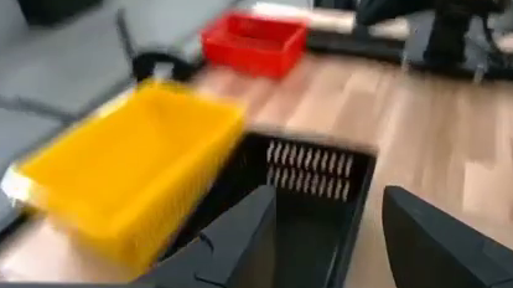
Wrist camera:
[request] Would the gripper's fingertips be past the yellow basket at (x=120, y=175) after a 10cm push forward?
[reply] no
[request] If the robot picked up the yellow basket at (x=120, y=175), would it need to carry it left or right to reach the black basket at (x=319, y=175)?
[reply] right
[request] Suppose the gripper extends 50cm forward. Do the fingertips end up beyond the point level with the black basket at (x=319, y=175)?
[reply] yes
